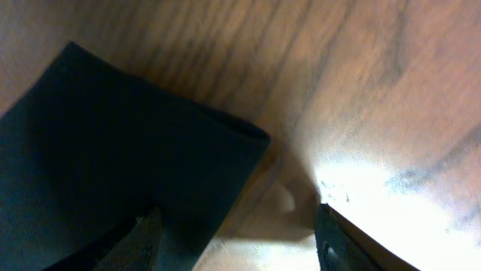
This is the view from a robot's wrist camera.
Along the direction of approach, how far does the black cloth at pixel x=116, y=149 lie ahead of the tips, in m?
approximately 0.011 metres
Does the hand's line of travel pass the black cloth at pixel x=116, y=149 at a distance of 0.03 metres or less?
nope
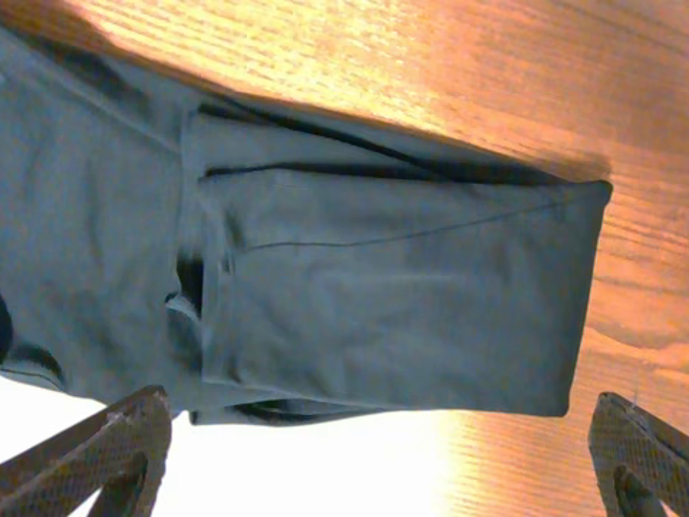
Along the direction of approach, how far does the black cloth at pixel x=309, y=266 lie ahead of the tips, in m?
approximately 0.173 metres
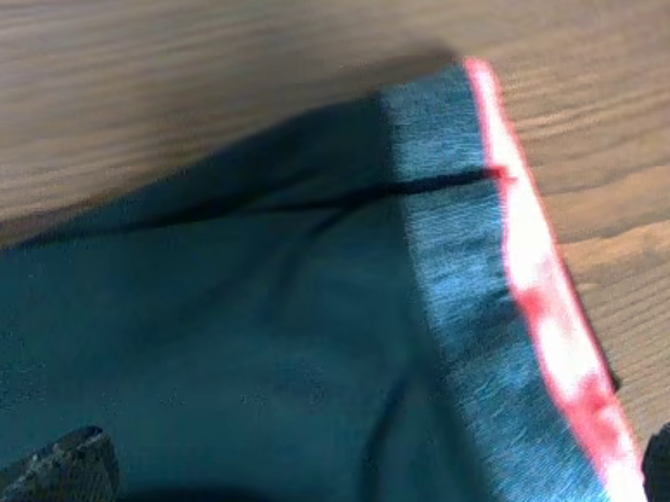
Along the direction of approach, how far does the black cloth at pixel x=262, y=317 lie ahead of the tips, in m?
approximately 0.114 metres
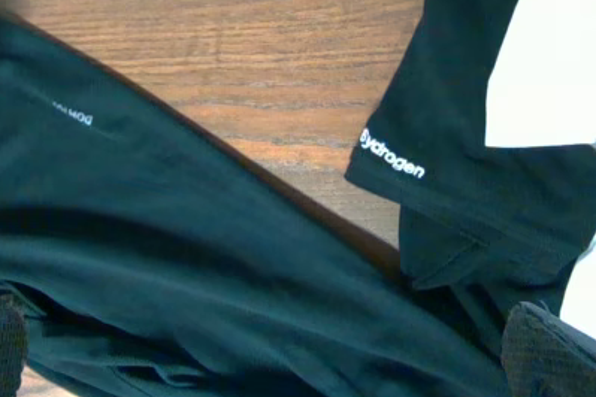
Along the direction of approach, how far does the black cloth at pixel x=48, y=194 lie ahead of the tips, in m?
approximately 0.286 metres
